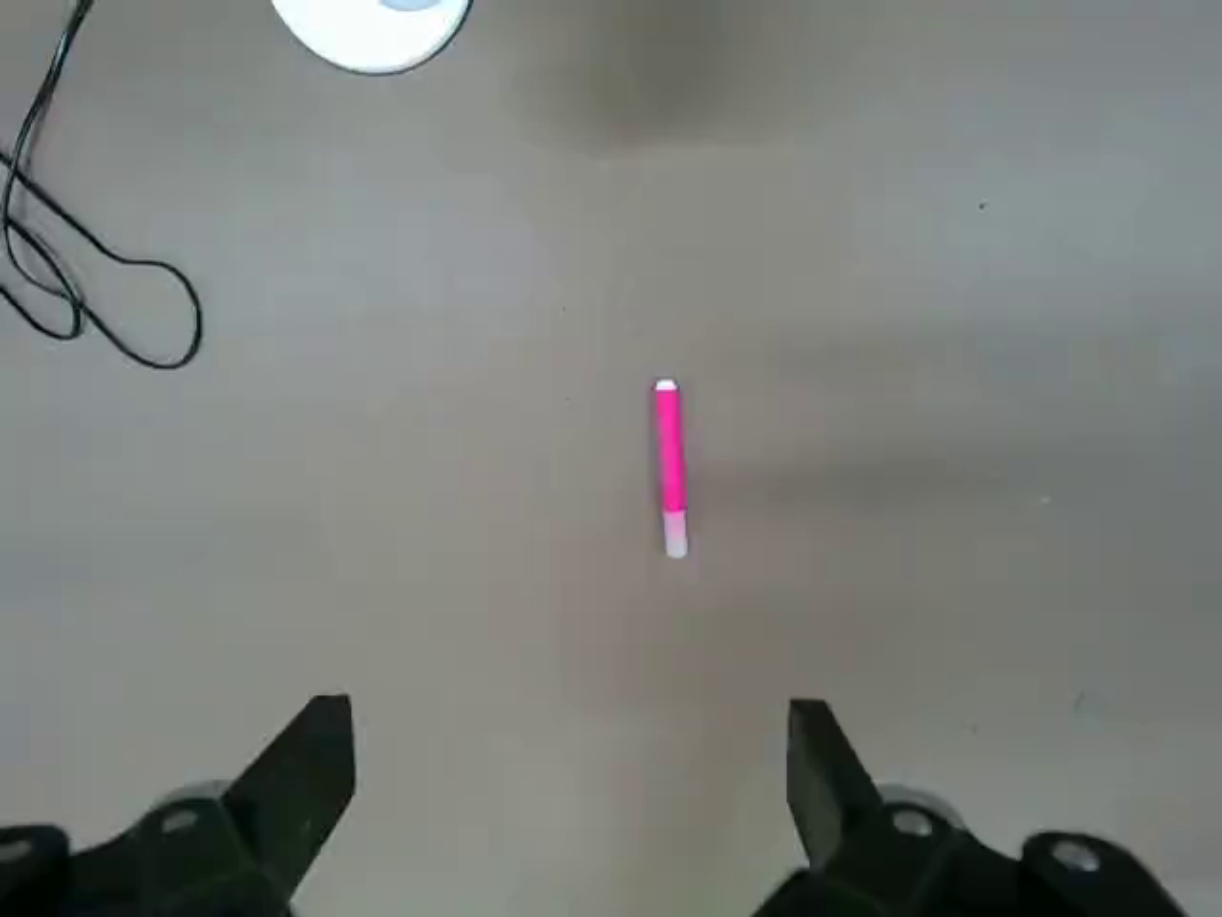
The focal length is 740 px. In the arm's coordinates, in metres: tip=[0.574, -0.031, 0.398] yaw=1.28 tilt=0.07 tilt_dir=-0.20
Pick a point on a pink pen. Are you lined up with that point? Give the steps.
Pink pen: pixel (669, 469)
Going straight down, the gripper lands at: (609, 433)
Offset right in the picture ≈ 0.044 m
Offset up in the picture ≈ -0.025 m
Picture right, in the arm's axes = (cos(yaw), sin(yaw)) = (cos(1.28), sin(1.28)) = (0.287, 0.958)
Picture up, in the arm's axes = (-sin(yaw), cos(yaw)) = (-0.958, 0.287)
Move = offset right × picture right + offset up × picture up = 0.044 × (0.287, 0.958) + (-0.025) × (-0.958, 0.287) = (0.037, 0.035) m
Goal = tip + move = (0.574, -0.031) + (0.037, 0.035) = (0.611, 0.004) m
Distance to move = √(0.037² + 0.035²) = 0.051 m
Lined up (within 0.02 m)? 0.051 ≥ 0.02, so no
